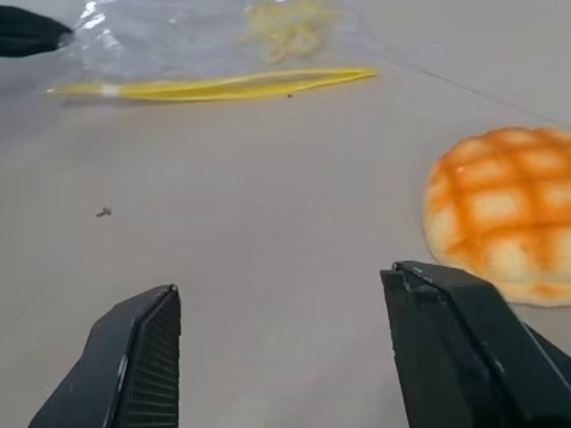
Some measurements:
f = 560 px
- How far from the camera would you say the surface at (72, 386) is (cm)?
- 6.6 cm or so.
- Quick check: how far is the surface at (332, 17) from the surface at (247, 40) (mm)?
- Approximately 61 mm.
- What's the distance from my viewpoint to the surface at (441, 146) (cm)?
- It's 30.2 cm away.
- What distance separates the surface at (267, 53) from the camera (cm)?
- 38.2 cm, roughly.
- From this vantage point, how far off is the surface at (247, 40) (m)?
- Approximately 0.393 m.
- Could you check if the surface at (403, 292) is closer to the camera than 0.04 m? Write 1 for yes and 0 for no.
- 0
